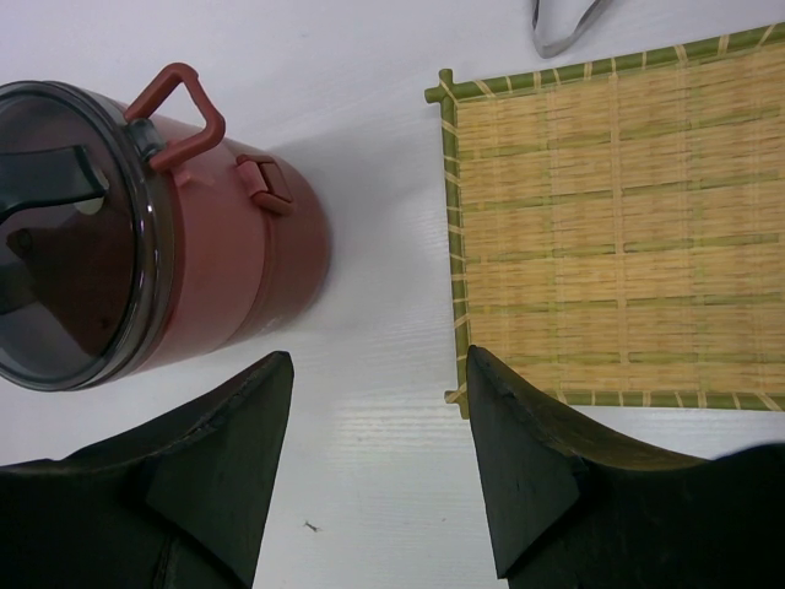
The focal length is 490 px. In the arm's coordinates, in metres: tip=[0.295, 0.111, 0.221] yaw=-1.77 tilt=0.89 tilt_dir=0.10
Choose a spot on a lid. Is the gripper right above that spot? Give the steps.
Lid: pixel (66, 211)
Where the gripper would land: (483, 317)
Offset right in the picture ~ -0.152 m
Offset up in the picture ~ 0.057 m
Picture right, in the arm's axes = (cos(yaw), sin(yaw)) = (cos(-1.77), sin(-1.77)) = (-0.198, -0.980)
Picture up, in the arm's axes = (-sin(yaw), cos(yaw)) = (0.980, -0.198)
Move = offset right * picture right + offset up * picture up = -0.152 * (-0.198, -0.980) + 0.057 * (0.980, -0.198) = (0.086, 0.138) m
Goal = tip + move = (0.295, 0.111) + (0.086, 0.138) = (0.381, 0.249) m
Length of the move = sqrt(0.086**2 + 0.138**2) = 0.163 m
Lined up (within 0.02 m)? 0.163 >= 0.02, so no
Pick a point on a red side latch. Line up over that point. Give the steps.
Red side latch: pixel (263, 178)
Where the gripper would land: (483, 317)
Offset right in the picture ~ -0.105 m
Offset up in the picture ~ 0.083 m
Picture right, in the arm's axes = (cos(yaw), sin(yaw)) = (cos(-1.77), sin(-1.77)) = (-0.198, -0.980)
Picture up, in the arm's axes = (-sin(yaw), cos(yaw)) = (0.980, -0.198)
Move = offset right * picture right + offset up * picture up = -0.105 * (-0.198, -0.980) + 0.083 * (0.980, -0.198) = (0.102, 0.086) m
Goal = tip + move = (0.295, 0.111) + (0.102, 0.086) = (0.397, 0.197) m
Length of the move = sqrt(0.102**2 + 0.086**2) = 0.133 m
Lined up before moving (within 0.02 m)? 0.133 >= 0.02, so no
